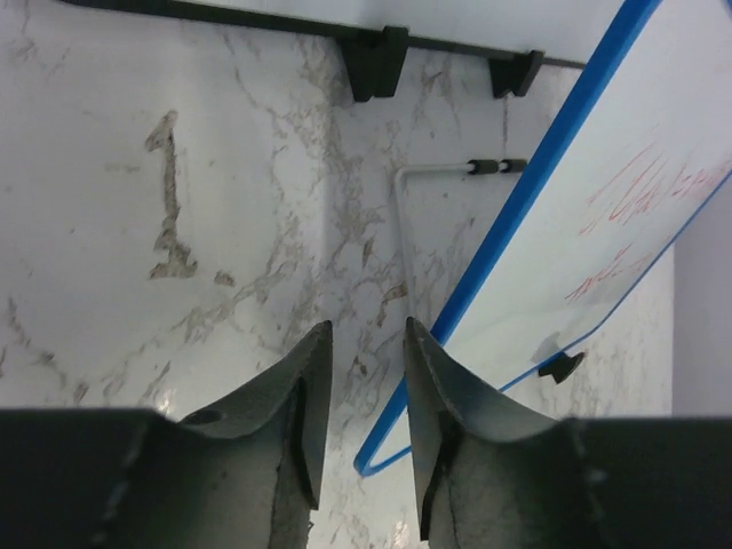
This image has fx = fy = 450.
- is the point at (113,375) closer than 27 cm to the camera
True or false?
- True.
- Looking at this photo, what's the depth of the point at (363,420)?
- The point at (363,420) is at a depth of 24 cm.
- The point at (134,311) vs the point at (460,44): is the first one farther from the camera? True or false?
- False.
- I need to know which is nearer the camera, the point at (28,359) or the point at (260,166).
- Of the point at (28,359) and the point at (260,166), the shallower in depth is the point at (28,359).
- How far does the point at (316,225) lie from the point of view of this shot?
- The range from the camera to the point at (316,225) is 21 cm.
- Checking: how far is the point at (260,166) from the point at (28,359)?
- Between the point at (260,166) and the point at (28,359), the distance is 11 cm.
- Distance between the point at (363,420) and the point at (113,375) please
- From the point at (363,420) to the point at (113,375) it is 12 cm.
